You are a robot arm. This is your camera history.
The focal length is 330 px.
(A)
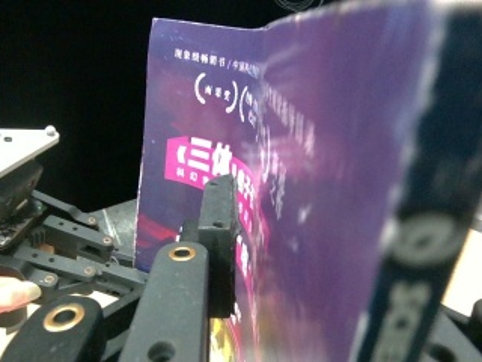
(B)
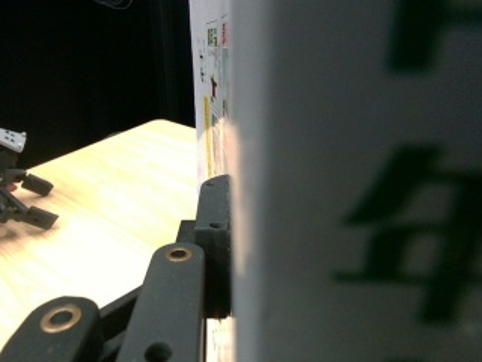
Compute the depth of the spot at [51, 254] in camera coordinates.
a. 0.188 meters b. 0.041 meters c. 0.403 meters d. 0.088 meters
c. 0.403 meters
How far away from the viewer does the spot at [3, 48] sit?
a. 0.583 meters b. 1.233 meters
b. 1.233 meters
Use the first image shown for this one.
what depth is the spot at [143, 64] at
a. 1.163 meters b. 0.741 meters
a. 1.163 meters
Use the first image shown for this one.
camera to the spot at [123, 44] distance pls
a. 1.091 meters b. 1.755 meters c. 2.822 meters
a. 1.091 meters
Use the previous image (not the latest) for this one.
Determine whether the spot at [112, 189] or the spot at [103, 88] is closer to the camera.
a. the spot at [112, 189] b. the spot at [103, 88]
b. the spot at [103, 88]
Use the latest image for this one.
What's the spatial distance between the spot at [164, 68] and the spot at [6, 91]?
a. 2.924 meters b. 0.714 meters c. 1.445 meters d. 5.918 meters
b. 0.714 meters
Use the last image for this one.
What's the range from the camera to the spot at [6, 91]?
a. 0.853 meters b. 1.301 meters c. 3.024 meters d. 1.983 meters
b. 1.301 meters
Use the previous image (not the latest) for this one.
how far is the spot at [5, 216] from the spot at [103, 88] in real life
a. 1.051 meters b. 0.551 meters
a. 1.051 meters
